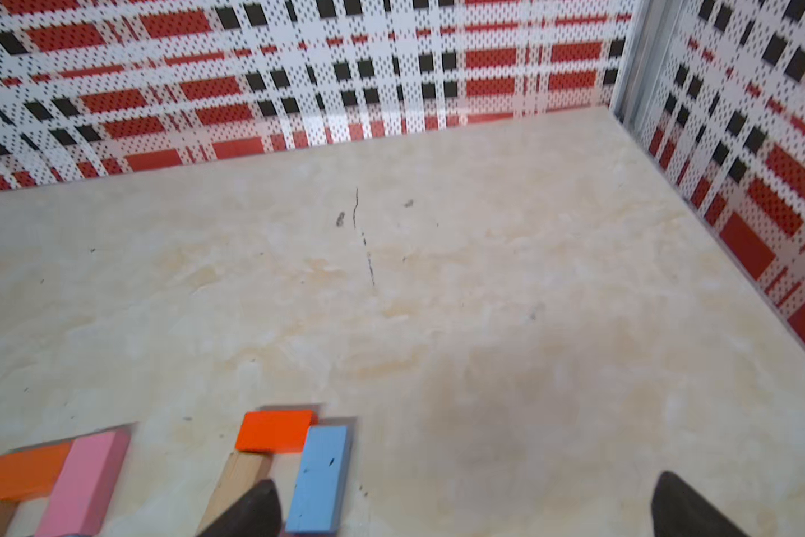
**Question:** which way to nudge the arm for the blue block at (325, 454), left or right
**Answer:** left

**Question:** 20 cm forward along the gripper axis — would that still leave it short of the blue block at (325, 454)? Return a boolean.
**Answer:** false

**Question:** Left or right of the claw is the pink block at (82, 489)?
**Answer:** left

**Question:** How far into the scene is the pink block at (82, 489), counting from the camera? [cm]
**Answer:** 25.0 cm

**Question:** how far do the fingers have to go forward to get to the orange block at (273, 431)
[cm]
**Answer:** 13.7 cm

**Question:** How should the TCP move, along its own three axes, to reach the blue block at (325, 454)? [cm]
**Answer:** left 9.2 cm, down 12.3 cm and forward 12.1 cm

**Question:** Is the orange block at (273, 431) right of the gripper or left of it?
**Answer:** left

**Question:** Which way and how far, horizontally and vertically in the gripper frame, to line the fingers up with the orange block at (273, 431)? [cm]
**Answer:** left 13.5 cm and down 11.9 cm

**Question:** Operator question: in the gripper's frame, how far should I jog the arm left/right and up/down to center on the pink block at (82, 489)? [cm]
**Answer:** left 25.1 cm and down 13.5 cm

